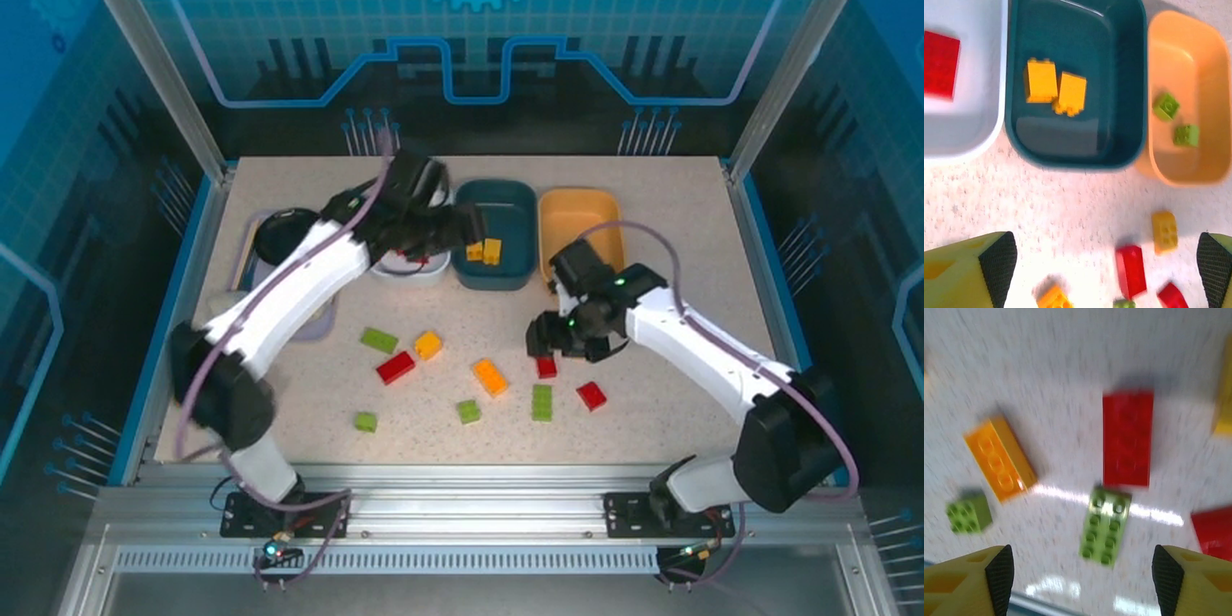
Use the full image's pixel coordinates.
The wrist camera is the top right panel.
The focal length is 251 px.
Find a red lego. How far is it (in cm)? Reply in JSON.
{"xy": [937, 56], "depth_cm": 25.1}
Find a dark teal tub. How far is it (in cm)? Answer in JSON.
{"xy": [1090, 38], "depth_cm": 35.3}
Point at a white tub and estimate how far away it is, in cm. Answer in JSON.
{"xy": [962, 138], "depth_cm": 27.4}
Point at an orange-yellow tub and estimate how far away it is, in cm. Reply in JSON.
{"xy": [1189, 58], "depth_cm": 43.6}
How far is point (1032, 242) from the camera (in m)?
0.30
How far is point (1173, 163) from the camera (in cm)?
40.6
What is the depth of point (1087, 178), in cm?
34.0
